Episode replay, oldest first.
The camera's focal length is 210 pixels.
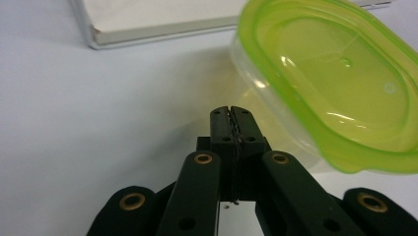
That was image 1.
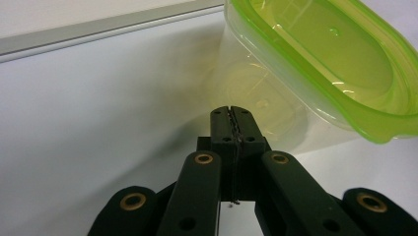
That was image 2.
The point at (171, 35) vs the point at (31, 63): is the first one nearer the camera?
No.

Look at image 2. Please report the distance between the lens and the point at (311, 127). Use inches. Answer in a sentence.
Its depth is about 5.6 inches.

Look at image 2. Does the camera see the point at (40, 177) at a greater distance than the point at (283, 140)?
No.

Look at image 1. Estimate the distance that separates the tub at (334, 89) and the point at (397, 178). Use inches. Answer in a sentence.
It's about 3.1 inches.

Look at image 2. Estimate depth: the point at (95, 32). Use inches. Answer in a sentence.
I'd estimate 5.0 inches.

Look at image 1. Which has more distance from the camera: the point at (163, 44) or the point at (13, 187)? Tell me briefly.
Farther: the point at (163, 44)

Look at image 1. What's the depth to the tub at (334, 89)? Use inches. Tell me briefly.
About 7.0 inches from the camera.

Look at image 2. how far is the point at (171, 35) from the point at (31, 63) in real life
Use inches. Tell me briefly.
Approximately 3.2 inches.

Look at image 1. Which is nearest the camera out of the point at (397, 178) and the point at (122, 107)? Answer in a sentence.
It looks like the point at (122, 107) is nearer.

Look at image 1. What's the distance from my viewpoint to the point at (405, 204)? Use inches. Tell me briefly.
5.2 inches, roughly.

